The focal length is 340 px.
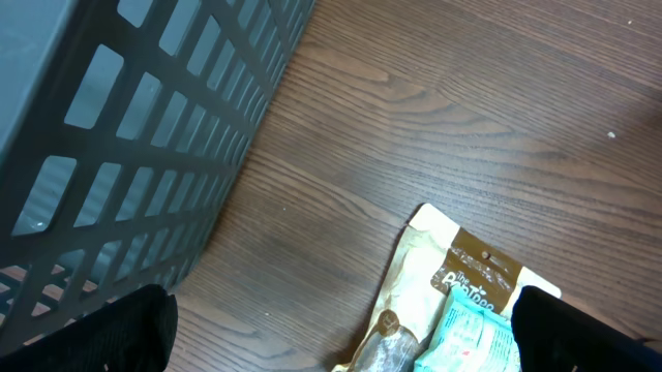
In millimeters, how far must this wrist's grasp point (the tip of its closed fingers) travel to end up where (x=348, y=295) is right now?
242

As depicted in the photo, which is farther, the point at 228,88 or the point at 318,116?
the point at 318,116

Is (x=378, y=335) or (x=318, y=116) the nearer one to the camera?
(x=378, y=335)

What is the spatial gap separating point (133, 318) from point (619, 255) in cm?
39.5

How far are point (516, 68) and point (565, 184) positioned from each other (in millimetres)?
121

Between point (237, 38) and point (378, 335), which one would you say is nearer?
point (237, 38)

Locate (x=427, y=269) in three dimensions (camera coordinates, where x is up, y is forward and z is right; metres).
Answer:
(-0.075, 0.305, 0.086)

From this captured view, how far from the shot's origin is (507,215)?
32.0cm

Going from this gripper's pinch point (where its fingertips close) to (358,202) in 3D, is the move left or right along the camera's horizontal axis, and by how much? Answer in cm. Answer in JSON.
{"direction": "right", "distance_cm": 2.6}

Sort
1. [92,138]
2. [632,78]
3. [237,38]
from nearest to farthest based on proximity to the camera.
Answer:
[92,138]
[237,38]
[632,78]

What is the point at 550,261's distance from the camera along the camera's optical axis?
0.316 metres

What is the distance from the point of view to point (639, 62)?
0.318 meters

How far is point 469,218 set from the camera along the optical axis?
0.322 metres

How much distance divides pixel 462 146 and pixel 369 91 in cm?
10.5

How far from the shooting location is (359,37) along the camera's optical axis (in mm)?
335

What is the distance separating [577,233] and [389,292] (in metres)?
0.189

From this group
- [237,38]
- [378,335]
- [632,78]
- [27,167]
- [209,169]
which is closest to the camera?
[27,167]

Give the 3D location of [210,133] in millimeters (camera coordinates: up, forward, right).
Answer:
(34, 213, -78)

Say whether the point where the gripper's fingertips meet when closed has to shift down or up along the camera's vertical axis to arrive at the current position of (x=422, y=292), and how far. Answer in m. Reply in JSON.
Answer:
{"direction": "down", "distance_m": 0.062}

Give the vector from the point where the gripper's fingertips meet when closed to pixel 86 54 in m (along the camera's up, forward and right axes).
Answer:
(0.073, 0.002, -0.071)

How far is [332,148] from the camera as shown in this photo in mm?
332

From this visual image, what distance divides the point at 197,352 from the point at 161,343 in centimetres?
28.8

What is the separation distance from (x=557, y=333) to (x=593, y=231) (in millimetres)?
309

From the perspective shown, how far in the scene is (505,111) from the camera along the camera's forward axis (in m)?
0.324

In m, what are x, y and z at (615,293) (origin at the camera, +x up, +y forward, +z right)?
(-0.100, 0.311, 0.265)

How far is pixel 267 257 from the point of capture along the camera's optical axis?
332mm

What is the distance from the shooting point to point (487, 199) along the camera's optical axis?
322mm
